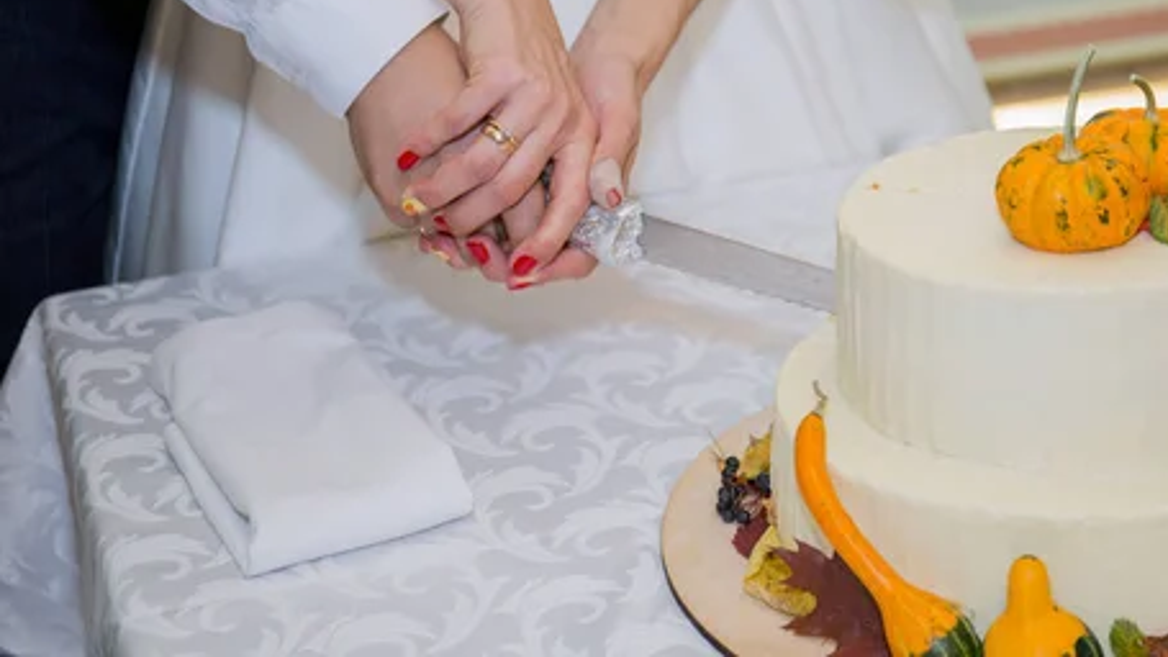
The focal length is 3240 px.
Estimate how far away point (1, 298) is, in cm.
220.1
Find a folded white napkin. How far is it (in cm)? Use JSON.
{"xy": [299, 440], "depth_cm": 169.4}
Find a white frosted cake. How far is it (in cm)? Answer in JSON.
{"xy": [1058, 406], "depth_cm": 150.0}
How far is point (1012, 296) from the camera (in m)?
1.486
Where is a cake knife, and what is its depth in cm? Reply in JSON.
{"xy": [702, 255], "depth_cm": 176.6}
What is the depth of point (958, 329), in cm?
150.4
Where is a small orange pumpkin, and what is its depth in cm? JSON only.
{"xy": [1071, 188], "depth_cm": 149.6}
